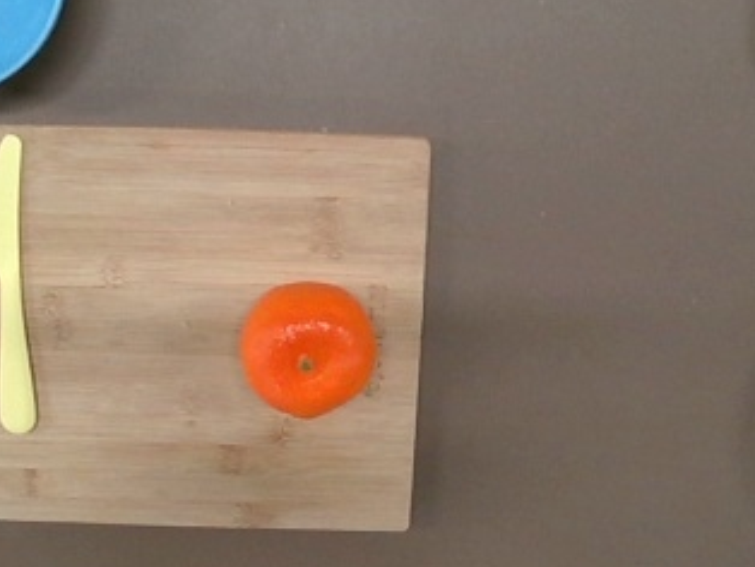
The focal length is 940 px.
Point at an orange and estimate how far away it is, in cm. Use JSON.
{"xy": [304, 339], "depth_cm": 48.6}
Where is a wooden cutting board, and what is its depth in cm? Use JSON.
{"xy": [159, 231], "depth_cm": 53.0}
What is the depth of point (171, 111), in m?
0.525
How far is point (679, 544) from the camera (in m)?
0.587
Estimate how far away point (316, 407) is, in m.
0.500
